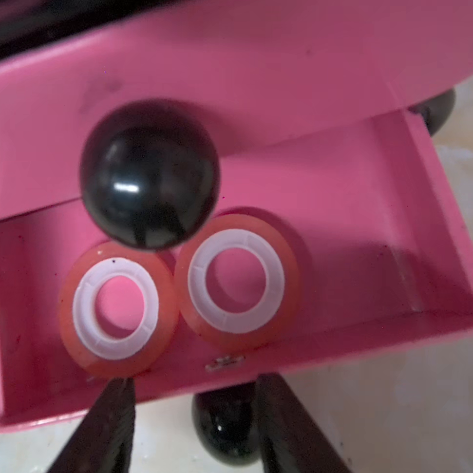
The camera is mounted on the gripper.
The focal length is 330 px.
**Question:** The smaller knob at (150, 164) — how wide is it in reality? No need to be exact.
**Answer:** 3 centimeters

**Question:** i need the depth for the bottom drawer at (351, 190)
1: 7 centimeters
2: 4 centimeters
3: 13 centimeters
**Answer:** 3

